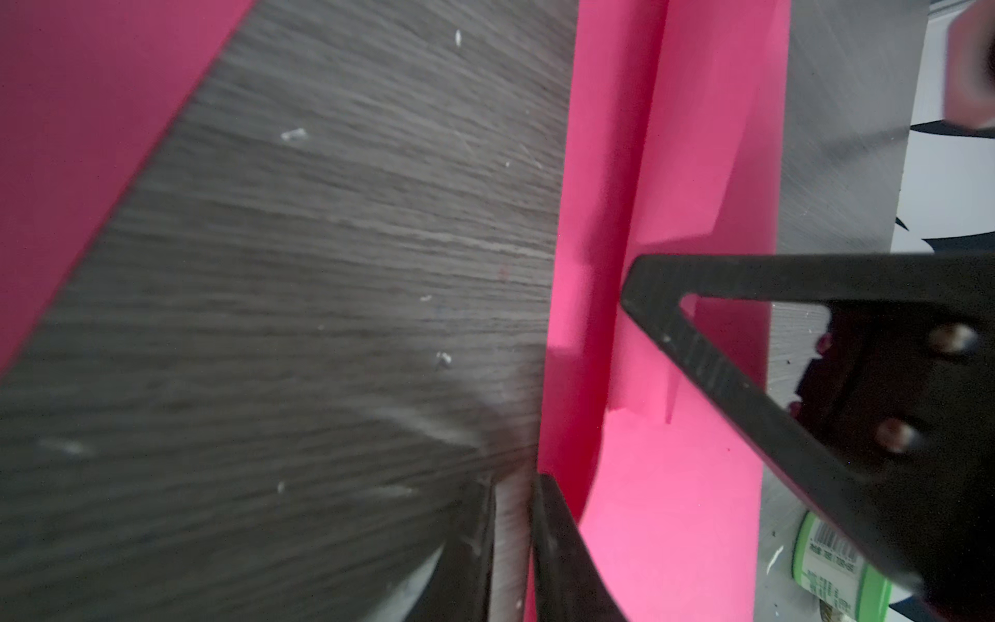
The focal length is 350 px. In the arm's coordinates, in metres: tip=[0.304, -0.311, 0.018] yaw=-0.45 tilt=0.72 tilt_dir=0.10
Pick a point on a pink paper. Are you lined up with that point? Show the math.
Pink paper: pixel (101, 63)
Spot straight below the gripper: (496, 487)
Offset right in the image ≈ -0.067 m
Offset up in the image ≈ 0.086 m
Image right, in the arm's axes = (cos(yaw), sin(yaw)) = (cos(-0.45), sin(-0.45)) = (0.900, -0.435)
Image up, in the arm's axes = (-sin(yaw), cos(yaw)) = (0.435, 0.900)
Move = offset right * image right + offset up * image up = -0.067 * (0.900, -0.435) + 0.086 * (0.435, 0.900) = (-0.023, 0.107) m
New position = tip + move = (0.304, -0.311) + (-0.023, 0.107) = (0.281, -0.204) m
Distance to move = sqrt((-0.023)^2 + 0.107^2) = 0.109 m
Lined up (within 0.02 m)? 0.109 >= 0.02, so no
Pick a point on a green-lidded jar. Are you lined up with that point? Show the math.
Green-lidded jar: pixel (830, 568)
Spot straight below the gripper: (496, 487)
Offset right in the image ≈ 0.312 m
Offset up in the image ≈ -0.180 m
Image right, in the arm's axes = (cos(yaw), sin(yaw)) = (cos(-0.45), sin(-0.45)) = (0.900, -0.435)
Image up, in the arm's axes = (-sin(yaw), cos(yaw)) = (0.435, 0.900)
Move = offset right * image right + offset up * image up = 0.312 * (0.900, -0.435) + (-0.180) * (0.435, 0.900) = (0.203, -0.298) m
New position = tip + move = (0.304, -0.311) + (0.203, -0.298) = (0.507, -0.609) m
Distance to move = sqrt(0.203^2 + (-0.298)^2) = 0.361 m
Lined up (within 0.02 m)? 0.361 >= 0.02, so no
